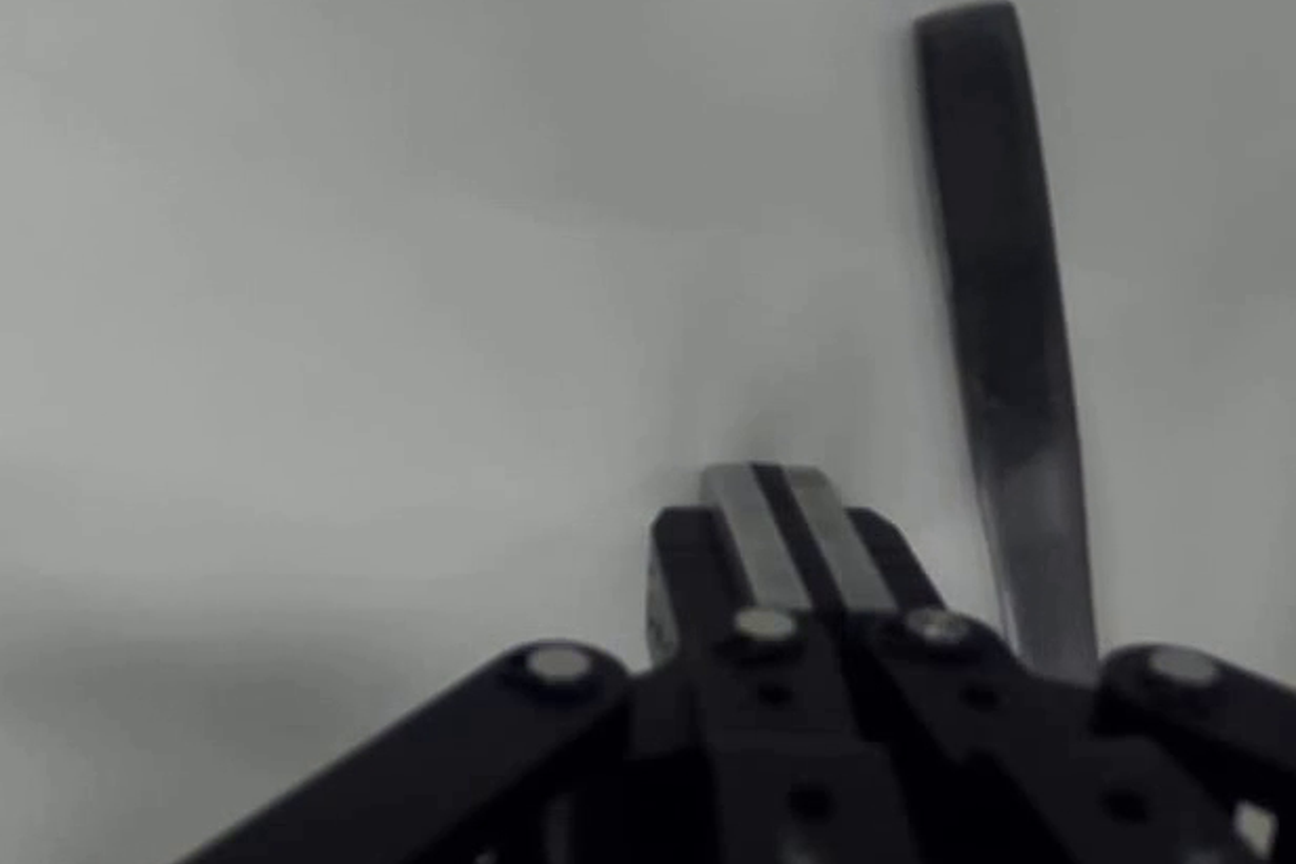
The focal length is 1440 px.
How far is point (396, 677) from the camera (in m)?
0.181
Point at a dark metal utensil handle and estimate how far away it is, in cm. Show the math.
Location: (1000, 261)
Opposite edges: (953, 353), (1067, 335)
Span in pixels = √((1067 − 953)² + (353 − 335)²) = 115 px
Actual span ≈ 1.2 cm
Distance from the camera = focal length × actual span / span in pixels = 1440 × 1.2 / 115 = 15.0 cm
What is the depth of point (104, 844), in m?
0.196
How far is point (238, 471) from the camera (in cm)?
17.1
